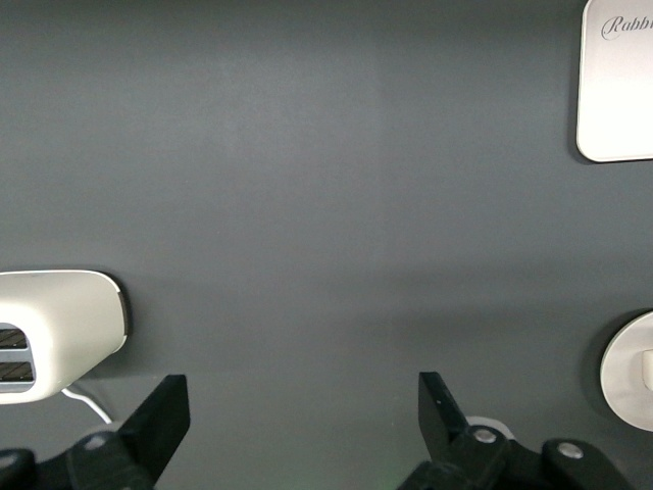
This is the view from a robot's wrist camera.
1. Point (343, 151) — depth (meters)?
0.555 m
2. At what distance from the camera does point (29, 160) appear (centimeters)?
57.3 cm
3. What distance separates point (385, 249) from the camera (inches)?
22.8 in
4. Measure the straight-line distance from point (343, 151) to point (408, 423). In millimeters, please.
434 mm
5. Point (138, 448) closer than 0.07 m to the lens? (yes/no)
No
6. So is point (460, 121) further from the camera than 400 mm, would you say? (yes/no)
Yes
